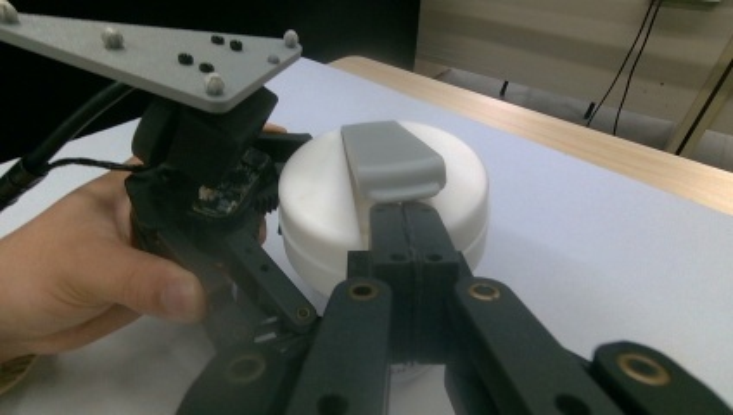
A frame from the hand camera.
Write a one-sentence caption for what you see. Black gripper jaws meet the grey top piece of a round white object on a pale table, with a hand-held device to the left.
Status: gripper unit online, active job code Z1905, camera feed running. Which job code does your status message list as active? Z1905
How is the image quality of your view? Slightly soft and grainy, but clear enough
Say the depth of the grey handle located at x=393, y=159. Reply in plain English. Roughly 10.3 cm.
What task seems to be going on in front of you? A gripper seems to be reaching for the grey piece on top of a round white object, while a hand holds another black device beside it.
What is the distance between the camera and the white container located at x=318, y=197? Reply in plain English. Roughly 11.5 cm.
